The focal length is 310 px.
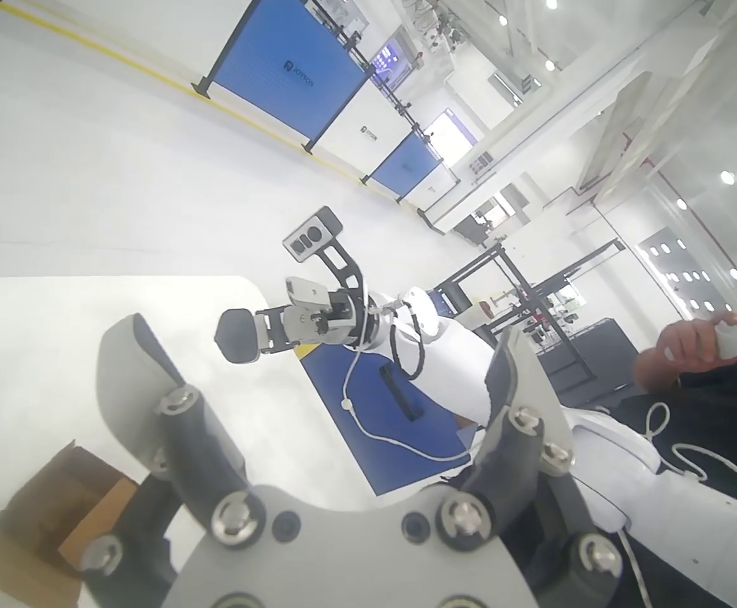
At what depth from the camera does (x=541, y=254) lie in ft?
20.843

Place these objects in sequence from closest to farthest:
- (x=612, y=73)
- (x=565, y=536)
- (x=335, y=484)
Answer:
(x=565, y=536)
(x=335, y=484)
(x=612, y=73)

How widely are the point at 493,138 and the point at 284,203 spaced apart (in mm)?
4353

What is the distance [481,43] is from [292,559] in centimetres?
692.5

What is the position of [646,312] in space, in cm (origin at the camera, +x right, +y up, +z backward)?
(491.8, -15.5, -535.9)

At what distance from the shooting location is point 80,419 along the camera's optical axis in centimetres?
31.3

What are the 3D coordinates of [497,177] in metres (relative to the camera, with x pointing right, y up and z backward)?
(2.262, 2.216, -5.460)

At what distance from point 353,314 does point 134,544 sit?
269 mm

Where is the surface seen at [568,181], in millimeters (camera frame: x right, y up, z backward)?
(4044, 2484, -6267)

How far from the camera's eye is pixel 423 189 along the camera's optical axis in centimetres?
570.3

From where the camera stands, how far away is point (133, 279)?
1.526 ft

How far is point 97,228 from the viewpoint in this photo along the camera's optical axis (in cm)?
121.5

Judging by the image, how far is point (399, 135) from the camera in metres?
4.346

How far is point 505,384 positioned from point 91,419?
443 millimetres

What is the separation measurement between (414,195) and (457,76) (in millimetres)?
2399

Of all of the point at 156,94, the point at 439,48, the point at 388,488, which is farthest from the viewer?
the point at 439,48

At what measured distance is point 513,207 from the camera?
654.0 centimetres

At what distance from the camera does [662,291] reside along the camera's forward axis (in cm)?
529.1

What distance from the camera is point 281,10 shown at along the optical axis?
2.396 metres

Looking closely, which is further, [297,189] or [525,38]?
[525,38]

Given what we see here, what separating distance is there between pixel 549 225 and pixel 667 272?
2.174 metres

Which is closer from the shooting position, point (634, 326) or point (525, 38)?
point (525, 38)
